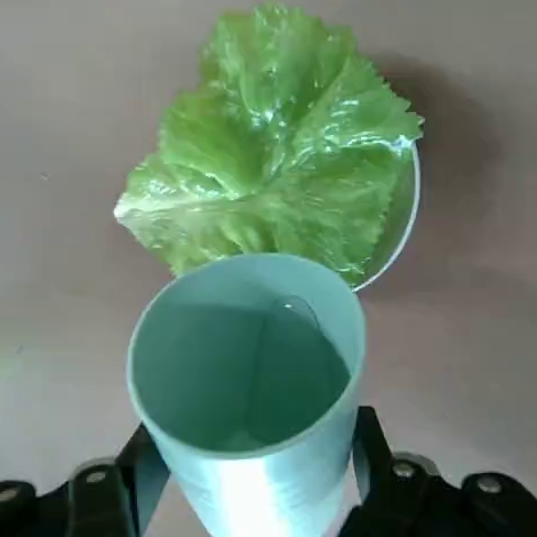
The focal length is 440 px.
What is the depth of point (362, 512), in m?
0.082
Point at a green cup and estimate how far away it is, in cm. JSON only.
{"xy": [247, 376], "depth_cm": 17.4}
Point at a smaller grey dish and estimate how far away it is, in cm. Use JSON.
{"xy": [410, 222], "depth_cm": 19.1}
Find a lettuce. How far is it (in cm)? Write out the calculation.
Location: (271, 160)
Opposite edges: (174, 102), (407, 236)
Apparent size = √((407 − 174)² + (236 − 102)²) = 269 px
True size ≈ 12.3 cm
Depth = focal length × true size ÷ apparent size = 440 × 12.3 ÷ 269 = 20.1 cm
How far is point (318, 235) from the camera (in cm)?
20.9
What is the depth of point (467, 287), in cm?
23.4
